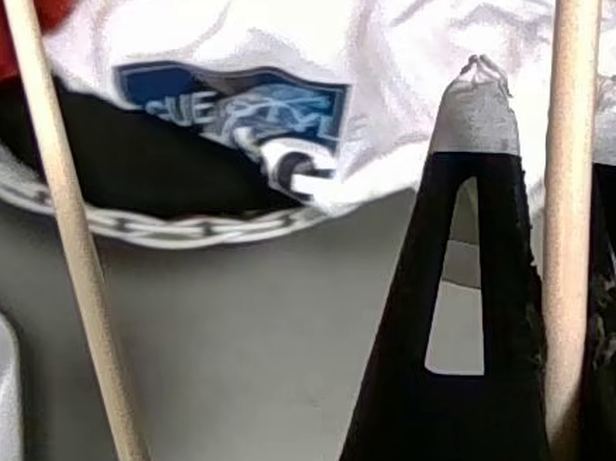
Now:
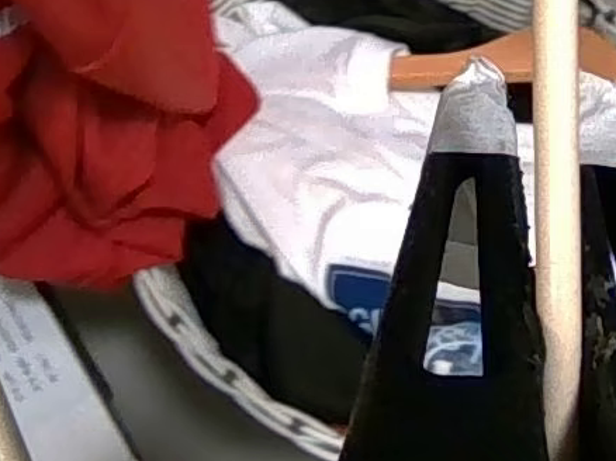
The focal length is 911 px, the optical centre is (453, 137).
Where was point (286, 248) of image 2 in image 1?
[68, 63]
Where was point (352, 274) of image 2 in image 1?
[140, 71]
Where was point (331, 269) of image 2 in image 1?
[118, 71]
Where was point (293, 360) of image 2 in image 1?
[104, 166]
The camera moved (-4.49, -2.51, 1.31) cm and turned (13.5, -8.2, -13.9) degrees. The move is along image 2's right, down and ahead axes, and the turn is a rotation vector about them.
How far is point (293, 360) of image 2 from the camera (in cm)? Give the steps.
Same point in image 1: (104, 166)
Lens distortion: small
Without the rotation = (104, 166) rotated by (-13.5, 8.2, 13.9) degrees = (217, 309)
Disparity in x = 217 − 293 = -76 px
Pixels from centre = 217 − 453 = -236 px
Depth = (focal length × move right − pixels from centre × move ahead) ÷ disparity = (911 × (-4.49) − (-236) × 1.31) ÷ (-76) = (-4090.39 − (-309.16)) ÷ (-76) = -3781.23 ÷ (-76) = 49.8 cm
